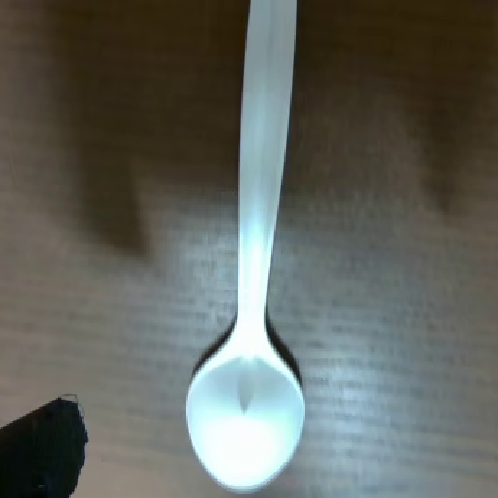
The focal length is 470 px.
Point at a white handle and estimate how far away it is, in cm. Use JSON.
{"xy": [264, 93], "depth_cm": 11.3}
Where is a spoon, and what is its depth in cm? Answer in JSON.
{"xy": [246, 402], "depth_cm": 14.2}
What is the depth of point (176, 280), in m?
0.134
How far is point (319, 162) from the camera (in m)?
0.122
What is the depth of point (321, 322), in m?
0.140
